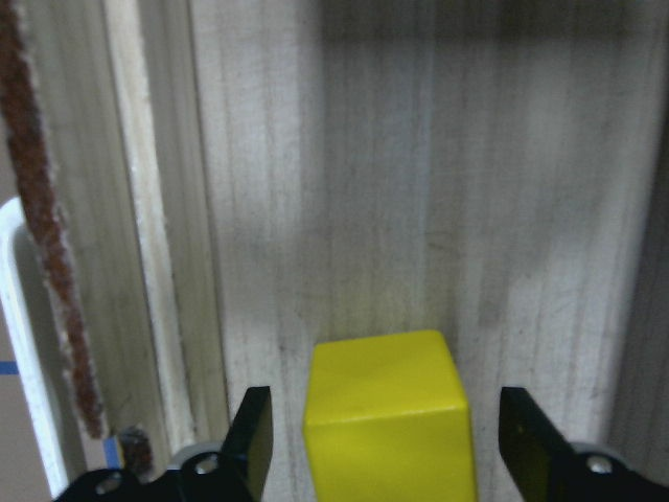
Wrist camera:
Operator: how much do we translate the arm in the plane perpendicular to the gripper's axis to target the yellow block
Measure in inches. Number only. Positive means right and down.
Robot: 0.1, 0.3
